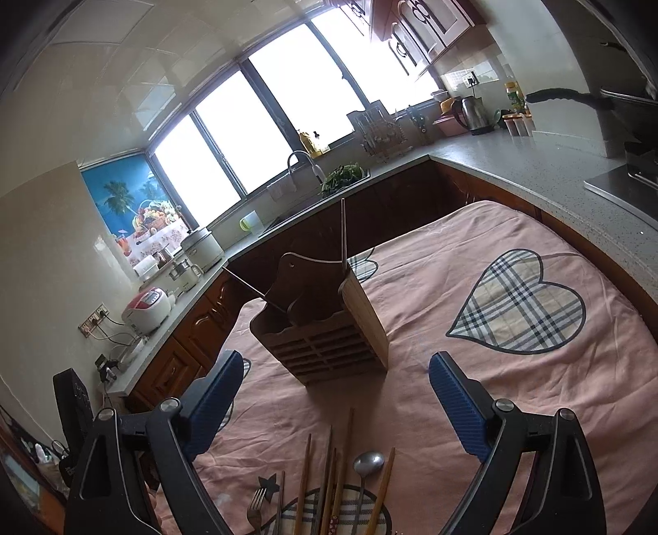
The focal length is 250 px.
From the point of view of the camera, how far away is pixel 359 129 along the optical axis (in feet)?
4.77

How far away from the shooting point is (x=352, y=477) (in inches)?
8.42

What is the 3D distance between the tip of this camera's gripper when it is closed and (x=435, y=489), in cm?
18.3

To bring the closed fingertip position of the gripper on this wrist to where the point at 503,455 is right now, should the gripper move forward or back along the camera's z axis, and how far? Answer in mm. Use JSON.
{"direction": "back", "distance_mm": 83}

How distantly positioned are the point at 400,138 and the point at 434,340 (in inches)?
60.73

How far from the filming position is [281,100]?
1.67m

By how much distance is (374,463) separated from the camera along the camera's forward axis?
21.6 centimetres

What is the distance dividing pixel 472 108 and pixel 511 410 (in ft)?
4.89

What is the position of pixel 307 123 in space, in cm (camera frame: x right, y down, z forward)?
(-21.9, -129.2, 176.5)

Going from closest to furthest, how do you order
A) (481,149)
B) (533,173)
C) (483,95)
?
(533,173), (481,149), (483,95)

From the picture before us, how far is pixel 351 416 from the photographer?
285 mm

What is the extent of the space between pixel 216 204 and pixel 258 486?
96.58 inches

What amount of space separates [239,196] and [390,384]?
225.7 cm

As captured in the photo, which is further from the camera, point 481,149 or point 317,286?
point 481,149

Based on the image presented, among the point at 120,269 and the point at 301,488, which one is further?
the point at 120,269

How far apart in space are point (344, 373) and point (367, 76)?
211.7 centimetres

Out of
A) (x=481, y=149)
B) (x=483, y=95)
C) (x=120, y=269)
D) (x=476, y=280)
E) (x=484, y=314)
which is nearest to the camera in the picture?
(x=484, y=314)

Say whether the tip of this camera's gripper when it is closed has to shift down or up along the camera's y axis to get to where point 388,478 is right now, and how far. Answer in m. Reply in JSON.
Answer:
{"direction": "down", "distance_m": 0.161}

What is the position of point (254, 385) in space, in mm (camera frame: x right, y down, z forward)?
(-149, 194, 431)

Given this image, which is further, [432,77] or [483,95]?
[432,77]

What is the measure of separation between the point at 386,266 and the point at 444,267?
0.14 meters

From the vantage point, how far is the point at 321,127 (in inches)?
69.59

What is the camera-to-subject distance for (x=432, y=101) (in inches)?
56.24

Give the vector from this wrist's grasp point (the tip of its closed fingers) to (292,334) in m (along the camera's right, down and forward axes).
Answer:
(-0.054, 0.030, 0.184)

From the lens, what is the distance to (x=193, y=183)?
2107mm

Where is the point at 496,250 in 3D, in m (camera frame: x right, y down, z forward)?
(0.285, -0.056, 0.378)

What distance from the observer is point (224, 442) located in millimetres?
335
